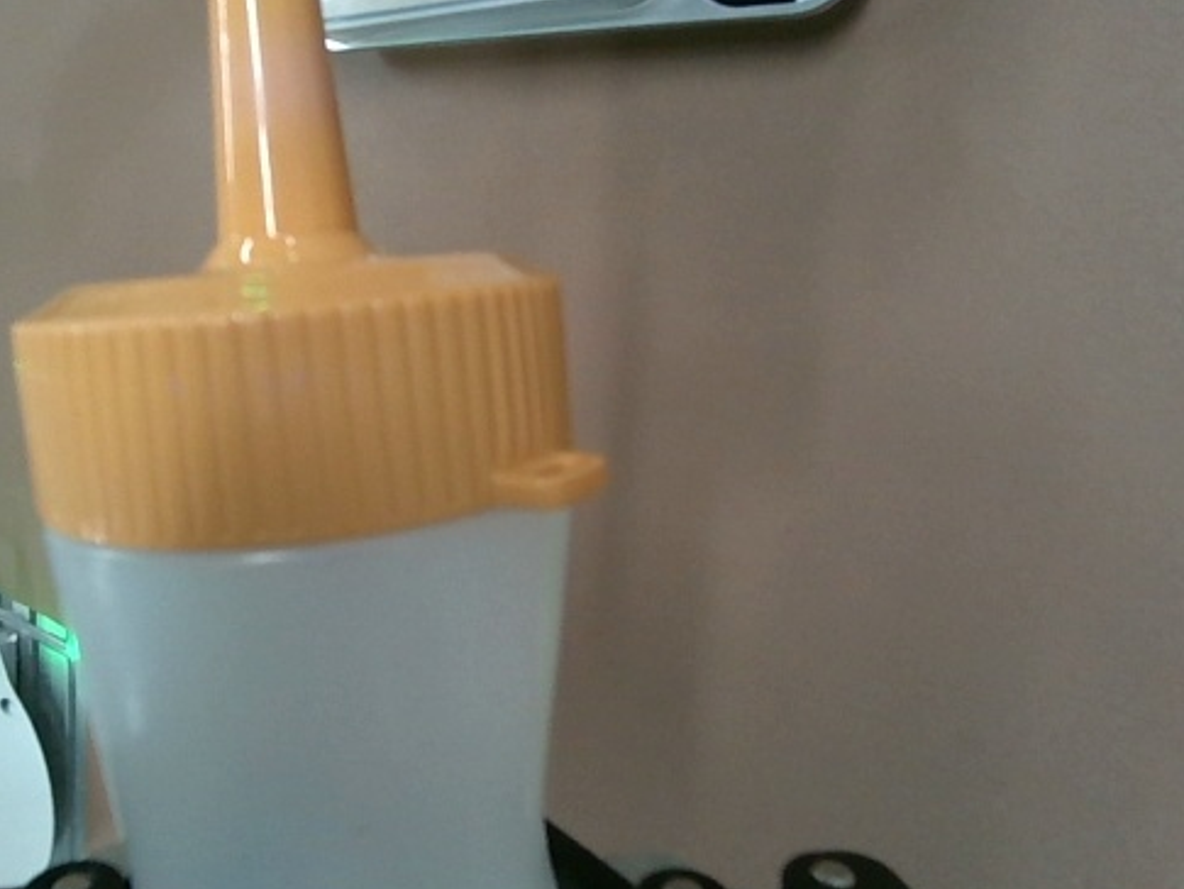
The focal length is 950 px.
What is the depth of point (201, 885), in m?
0.084
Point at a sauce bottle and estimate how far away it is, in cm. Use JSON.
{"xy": [313, 692], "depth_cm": 8.0}
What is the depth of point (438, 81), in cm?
34.2
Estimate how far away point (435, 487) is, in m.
0.076
